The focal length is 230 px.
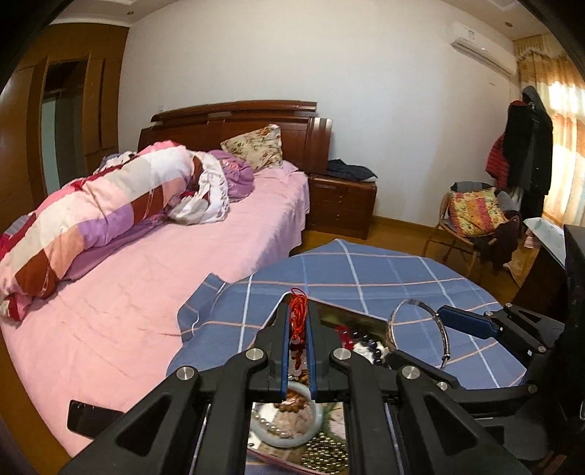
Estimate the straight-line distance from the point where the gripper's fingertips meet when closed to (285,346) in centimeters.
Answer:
4.6

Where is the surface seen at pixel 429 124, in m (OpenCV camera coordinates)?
(1.228, -1.169, 1.535)

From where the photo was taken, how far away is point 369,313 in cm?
32.5

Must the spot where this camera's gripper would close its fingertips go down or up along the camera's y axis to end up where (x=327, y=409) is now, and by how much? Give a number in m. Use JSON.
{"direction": "down", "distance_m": 0.121}

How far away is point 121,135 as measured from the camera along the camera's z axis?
1.98 m

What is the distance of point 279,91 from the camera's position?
5.346 feet

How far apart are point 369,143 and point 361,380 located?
2076 mm

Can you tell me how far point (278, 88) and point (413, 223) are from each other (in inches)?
72.19

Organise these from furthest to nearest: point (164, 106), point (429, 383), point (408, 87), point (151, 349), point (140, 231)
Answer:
point (164, 106), point (408, 87), point (140, 231), point (151, 349), point (429, 383)

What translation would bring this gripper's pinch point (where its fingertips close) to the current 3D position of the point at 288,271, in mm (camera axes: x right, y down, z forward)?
(-11, -2, 259)

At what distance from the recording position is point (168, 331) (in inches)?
16.32

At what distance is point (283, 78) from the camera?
5.111 feet

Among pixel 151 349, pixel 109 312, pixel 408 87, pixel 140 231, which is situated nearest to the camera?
pixel 151 349

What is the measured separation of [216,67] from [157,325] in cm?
229.9

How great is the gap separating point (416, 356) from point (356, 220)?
155.6 centimetres

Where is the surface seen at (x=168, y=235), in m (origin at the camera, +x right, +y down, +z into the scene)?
(-0.477, -0.063, 0.753)

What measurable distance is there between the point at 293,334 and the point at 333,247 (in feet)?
1.19

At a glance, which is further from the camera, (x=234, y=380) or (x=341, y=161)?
(x=341, y=161)

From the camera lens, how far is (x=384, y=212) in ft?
6.77

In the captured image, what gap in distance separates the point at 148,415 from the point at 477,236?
1.56m

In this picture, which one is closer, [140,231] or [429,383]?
[429,383]

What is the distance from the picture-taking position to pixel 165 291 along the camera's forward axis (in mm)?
514

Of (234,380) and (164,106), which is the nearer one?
(234,380)

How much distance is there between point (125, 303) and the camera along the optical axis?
1.479 ft

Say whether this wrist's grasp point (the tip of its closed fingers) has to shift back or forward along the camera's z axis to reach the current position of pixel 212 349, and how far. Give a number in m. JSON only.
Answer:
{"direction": "forward", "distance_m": 0.110}

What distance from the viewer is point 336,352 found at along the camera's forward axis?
0.08 m

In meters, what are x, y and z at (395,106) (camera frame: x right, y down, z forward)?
(0.890, -1.289, 1.527)
